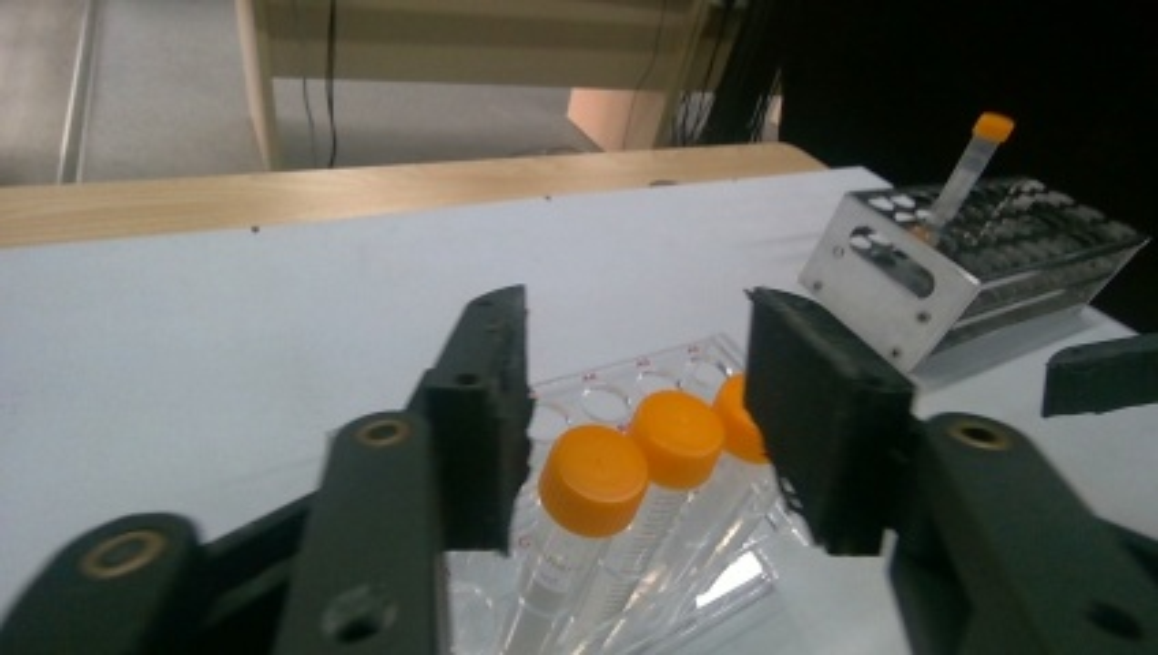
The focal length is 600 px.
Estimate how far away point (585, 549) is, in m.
0.123
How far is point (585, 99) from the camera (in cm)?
232.0
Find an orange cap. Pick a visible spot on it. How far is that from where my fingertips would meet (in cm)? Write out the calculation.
Where the fingertips would meet: at (631, 337), depth ~ 11.2 cm
Orange cap: at (594, 478), depth ~ 11.5 cm
Ahead = object depth - fingertip depth = 11.5 - 11.2 = 0.3 cm
Right of the fingertips ~ -0.7 cm
Down from the fingertips ~ 2.8 cm
Distance = sqrt(ahead**2 + right**2 + down**2) = sqrt(0.3**2 + (-0.7)**2 + 2.8**2) = 2.9 cm
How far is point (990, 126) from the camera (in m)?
0.392
